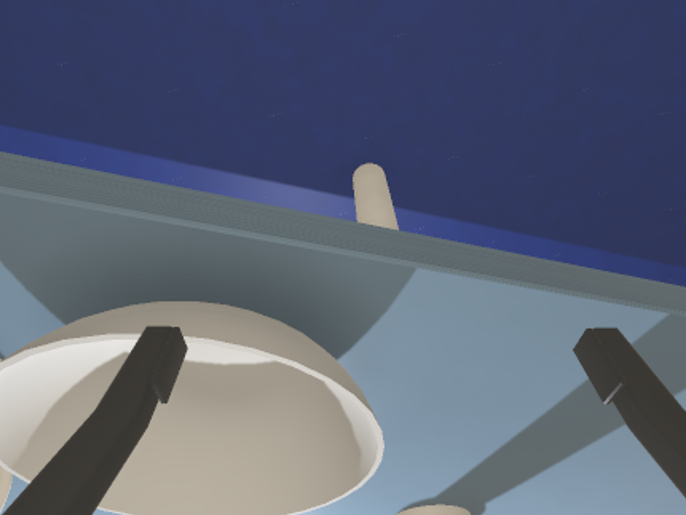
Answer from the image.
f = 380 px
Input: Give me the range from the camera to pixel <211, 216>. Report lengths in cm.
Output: ~17.5 cm
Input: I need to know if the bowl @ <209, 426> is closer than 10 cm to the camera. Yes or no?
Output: no
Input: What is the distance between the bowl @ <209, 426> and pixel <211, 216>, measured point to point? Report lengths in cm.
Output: ~15.9 cm
